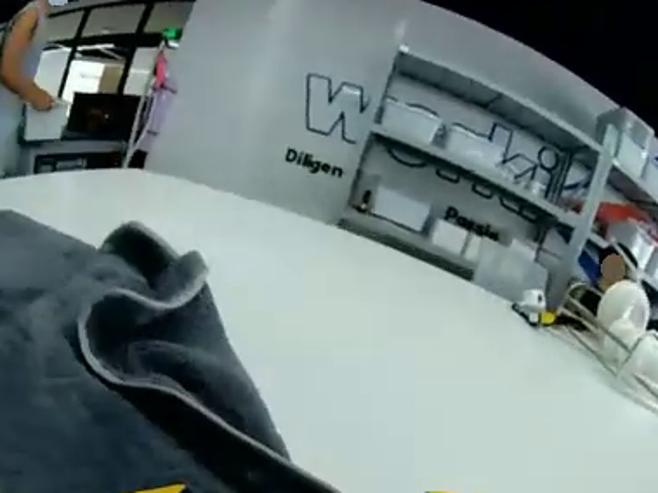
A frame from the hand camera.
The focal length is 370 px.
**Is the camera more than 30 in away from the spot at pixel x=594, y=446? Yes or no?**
No.

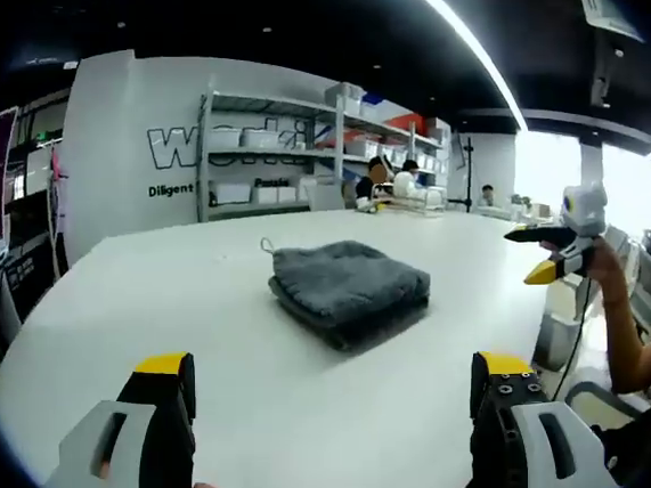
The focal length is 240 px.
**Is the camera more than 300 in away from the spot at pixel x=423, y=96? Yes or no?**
No.

